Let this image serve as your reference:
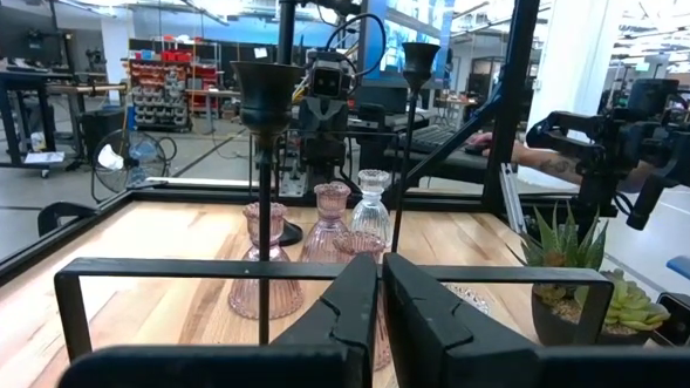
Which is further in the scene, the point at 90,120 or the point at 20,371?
the point at 90,120

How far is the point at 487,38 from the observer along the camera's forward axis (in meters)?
3.807

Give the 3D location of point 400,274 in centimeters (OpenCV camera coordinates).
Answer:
(1.3, 1.9, 8.8)

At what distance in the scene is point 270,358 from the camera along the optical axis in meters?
0.035

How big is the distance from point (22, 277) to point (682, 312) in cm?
75.7

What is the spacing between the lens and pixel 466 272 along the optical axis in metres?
0.156

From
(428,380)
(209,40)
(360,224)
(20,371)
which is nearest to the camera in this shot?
(428,380)

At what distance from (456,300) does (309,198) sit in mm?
717

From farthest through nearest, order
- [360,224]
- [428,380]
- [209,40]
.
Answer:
1. [209,40]
2. [360,224]
3. [428,380]

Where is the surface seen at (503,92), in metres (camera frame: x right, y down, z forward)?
(0.354, -0.228, 0.849)

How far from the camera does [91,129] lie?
3.319 meters

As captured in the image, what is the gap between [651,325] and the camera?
0.353 meters

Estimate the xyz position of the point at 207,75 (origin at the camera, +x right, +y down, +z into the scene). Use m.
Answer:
(-1.520, -1.310, 4.199)

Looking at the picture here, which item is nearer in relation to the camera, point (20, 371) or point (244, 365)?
point (244, 365)

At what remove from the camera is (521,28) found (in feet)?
2.629

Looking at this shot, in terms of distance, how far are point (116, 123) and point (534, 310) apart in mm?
3929

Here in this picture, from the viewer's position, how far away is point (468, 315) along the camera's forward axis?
0.067 m

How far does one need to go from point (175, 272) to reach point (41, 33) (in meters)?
4.228

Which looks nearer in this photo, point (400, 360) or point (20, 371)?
point (400, 360)

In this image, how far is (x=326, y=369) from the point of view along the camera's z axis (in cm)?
3.5

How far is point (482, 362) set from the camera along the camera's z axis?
47 mm

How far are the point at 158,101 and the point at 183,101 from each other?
0.801 feet

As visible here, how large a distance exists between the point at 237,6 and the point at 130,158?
6.801 ft
